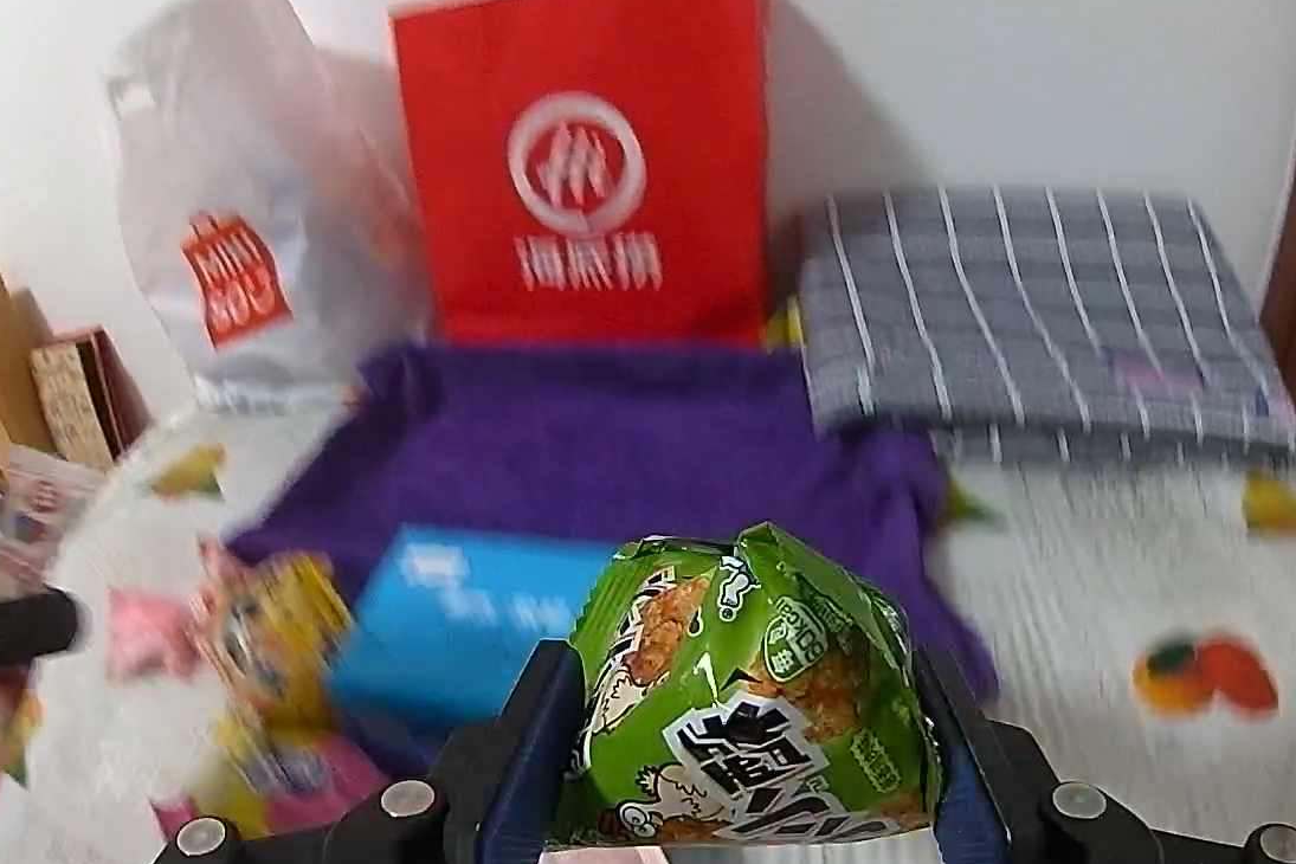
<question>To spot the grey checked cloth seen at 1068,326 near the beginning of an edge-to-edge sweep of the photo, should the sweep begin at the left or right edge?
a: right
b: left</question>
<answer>a</answer>
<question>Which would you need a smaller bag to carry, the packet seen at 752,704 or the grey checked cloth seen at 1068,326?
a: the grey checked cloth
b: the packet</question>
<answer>b</answer>
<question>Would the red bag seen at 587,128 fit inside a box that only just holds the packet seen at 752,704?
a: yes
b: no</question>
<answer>b</answer>
